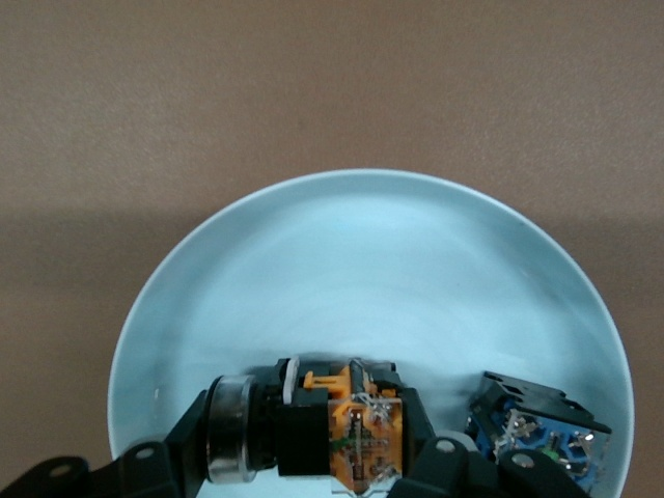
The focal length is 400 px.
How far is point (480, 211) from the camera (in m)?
0.134
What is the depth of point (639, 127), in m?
0.142
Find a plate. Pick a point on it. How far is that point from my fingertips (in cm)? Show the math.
Where the fingertips would meet: at (310, 405), depth ≈ 16.4 cm
Plate: at (405, 269), depth ≈ 14.9 cm
Forward = object depth - fingertip depth = 14.9 - 16.4 = -1.5 cm
Right of the fingertips ≈ 3.6 cm
Down from the fingertips ≈ -5.6 cm
Total distance = √(forward² + right² + down²) = √((-1.5)² + 3.6² + (-5.6)²) = 6.8 cm
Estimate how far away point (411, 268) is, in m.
0.149
